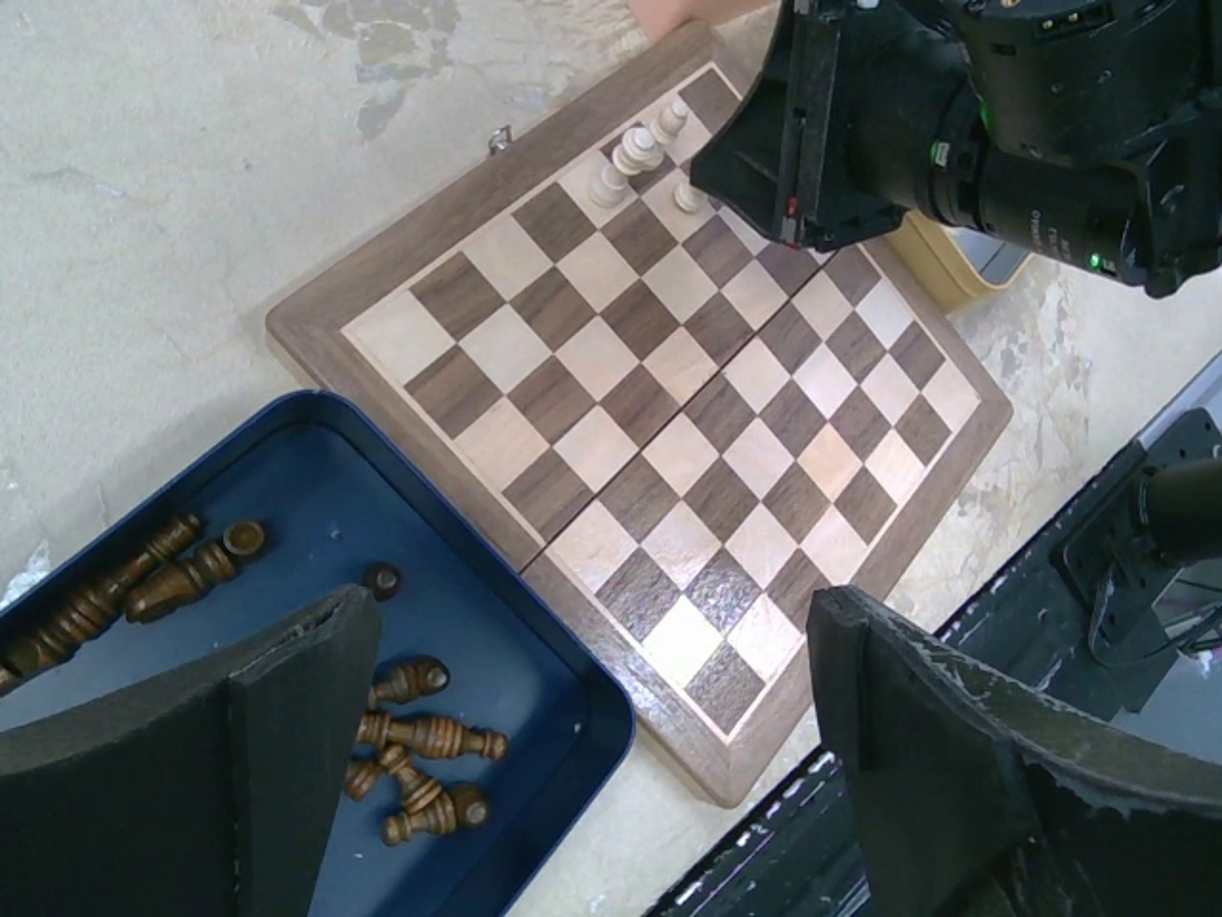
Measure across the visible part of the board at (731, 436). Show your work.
Real size ≈ 28.3 cm
Edge pixels: (473, 170), (882, 593)
Size in pixels = √((882 - 473)² + (593 - 170)²) = 588 px
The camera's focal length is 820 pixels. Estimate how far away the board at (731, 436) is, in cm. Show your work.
Depth = focal length × real size / size in pixels = 820 × 28.3 / 588 = 39.5 cm
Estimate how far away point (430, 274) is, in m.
0.349
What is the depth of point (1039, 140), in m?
0.208
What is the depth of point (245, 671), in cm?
9.8
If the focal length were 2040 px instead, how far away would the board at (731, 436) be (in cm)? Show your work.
Depth = focal length × real size / size in pixels = 2040 × 28.3 / 588 = 98.2 cm
